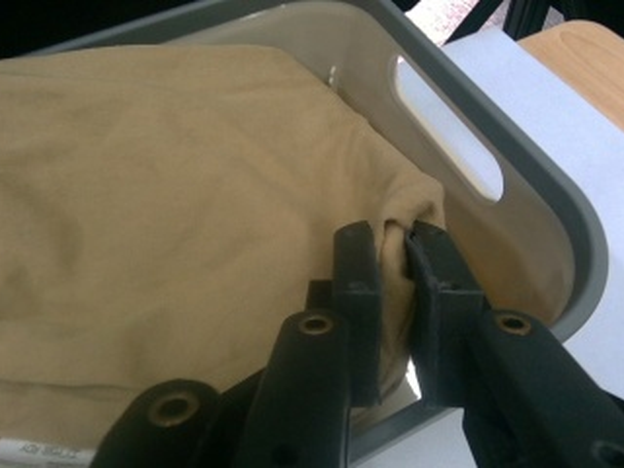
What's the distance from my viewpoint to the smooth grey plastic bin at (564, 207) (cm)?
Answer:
12.1
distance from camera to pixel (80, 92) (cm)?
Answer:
19.8
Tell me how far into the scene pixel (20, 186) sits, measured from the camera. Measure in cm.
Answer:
18.5
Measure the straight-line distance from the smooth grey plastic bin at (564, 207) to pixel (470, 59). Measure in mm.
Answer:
196
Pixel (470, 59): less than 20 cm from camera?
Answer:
no
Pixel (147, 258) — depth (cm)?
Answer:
17.8
